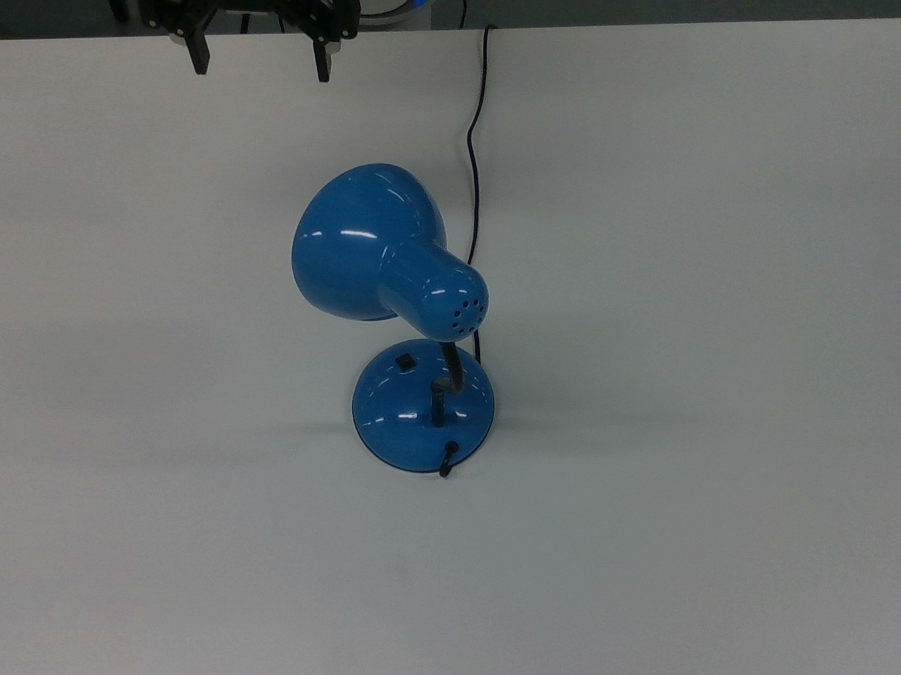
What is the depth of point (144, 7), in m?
0.615
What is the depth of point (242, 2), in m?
0.606
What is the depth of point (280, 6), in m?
0.600
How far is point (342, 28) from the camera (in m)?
0.619
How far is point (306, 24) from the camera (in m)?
0.618
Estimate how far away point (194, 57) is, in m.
0.654
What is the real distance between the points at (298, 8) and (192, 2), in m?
0.071
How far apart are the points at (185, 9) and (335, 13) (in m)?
0.103
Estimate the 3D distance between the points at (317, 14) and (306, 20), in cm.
2.7
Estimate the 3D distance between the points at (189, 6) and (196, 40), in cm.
4.5
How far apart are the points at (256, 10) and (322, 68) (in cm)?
6.3
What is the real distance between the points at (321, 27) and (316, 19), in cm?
0.6
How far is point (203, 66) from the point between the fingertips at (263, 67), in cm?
4.4
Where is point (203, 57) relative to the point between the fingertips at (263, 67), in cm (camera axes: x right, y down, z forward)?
-4.3, -0.5, -0.8
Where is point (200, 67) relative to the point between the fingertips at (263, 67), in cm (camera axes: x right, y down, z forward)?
-4.5, 0.3, -1.0
